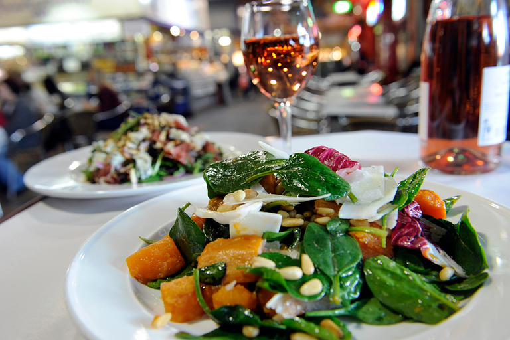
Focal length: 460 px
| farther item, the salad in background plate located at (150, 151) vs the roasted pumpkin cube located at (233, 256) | the salad in background plate |
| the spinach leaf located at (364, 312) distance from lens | 0.248 m |
